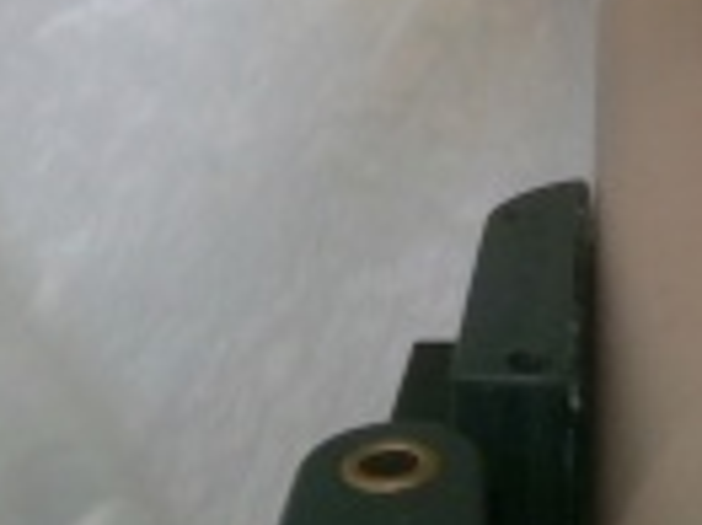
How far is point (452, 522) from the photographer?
67 millimetres

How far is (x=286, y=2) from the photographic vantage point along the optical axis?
0.226 meters

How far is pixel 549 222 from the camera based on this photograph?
101 millimetres

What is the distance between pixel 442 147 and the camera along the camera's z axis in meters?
0.202

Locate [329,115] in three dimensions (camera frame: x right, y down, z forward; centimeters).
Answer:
(-0.3, -2.6, 21.0)

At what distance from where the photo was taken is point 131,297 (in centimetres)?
19.8

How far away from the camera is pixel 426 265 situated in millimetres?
190

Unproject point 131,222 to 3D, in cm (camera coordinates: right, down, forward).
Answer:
(-3.5, -0.7, 20.6)

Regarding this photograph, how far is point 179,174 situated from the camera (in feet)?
0.686

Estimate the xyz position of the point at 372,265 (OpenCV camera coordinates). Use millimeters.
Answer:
(4, 0, 192)

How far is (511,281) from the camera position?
8.9 cm

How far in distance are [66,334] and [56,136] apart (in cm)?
4.0

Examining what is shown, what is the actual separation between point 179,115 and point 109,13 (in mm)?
30

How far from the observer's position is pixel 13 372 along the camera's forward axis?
0.641 feet
